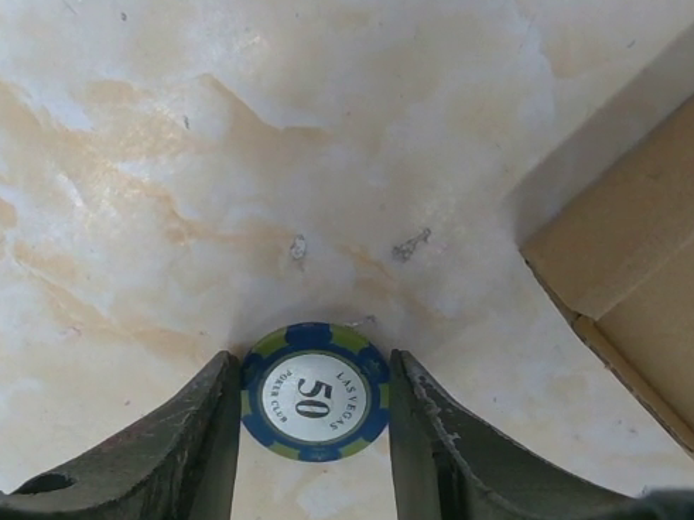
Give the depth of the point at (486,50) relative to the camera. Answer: The depth is 126 millimeters.
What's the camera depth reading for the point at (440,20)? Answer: Depth: 124 millimeters.
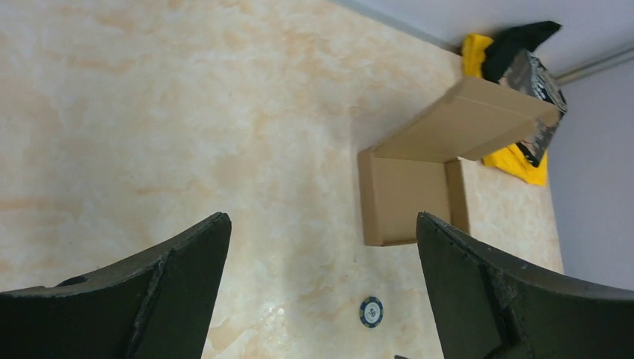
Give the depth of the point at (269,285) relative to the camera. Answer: The depth is 371 millimeters.
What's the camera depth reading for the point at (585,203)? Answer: Depth: 764 millimeters.
